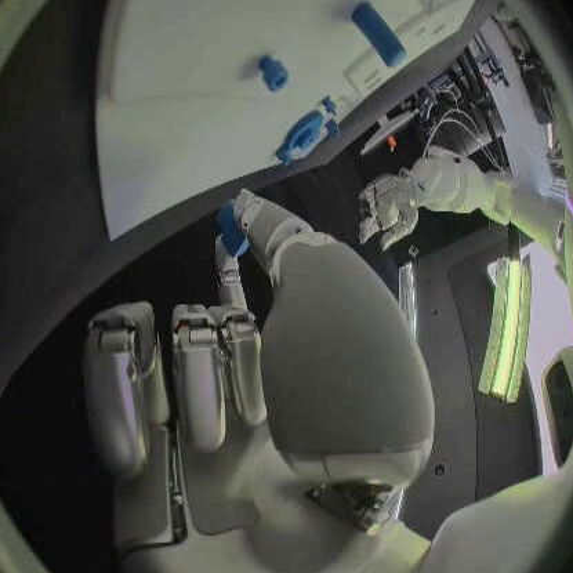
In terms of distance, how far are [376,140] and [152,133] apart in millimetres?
1742

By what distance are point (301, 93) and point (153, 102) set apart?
0.471ft

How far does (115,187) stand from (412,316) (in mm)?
2589

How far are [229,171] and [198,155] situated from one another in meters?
0.079

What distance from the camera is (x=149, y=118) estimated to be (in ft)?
0.200

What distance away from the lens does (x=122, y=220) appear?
0.106 m

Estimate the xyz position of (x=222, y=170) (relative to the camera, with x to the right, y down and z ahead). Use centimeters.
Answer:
(-6.9, -10.3, 18.3)

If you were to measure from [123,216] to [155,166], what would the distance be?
4.4 centimetres

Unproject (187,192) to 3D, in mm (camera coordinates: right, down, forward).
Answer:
(-99, -77, 163)

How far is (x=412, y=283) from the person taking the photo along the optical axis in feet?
7.606

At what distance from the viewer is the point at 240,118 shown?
12.2cm

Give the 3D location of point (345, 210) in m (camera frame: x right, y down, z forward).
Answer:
(0.471, -0.476, 1.390)

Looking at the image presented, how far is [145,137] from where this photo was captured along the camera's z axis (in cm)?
6.9

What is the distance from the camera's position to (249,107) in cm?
11.5

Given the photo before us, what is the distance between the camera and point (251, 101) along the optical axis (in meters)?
0.111

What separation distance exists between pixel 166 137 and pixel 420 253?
10.439 feet

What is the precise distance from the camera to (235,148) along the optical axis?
0.529ft

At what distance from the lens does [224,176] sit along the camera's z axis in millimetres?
197
